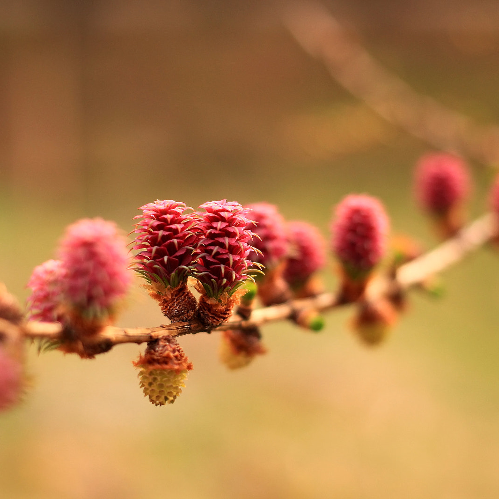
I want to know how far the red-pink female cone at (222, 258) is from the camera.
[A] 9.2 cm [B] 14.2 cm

[A]

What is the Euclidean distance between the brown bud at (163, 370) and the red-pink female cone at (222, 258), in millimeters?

19 mm

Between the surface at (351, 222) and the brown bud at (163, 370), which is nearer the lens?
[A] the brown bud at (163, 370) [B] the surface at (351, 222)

[A]

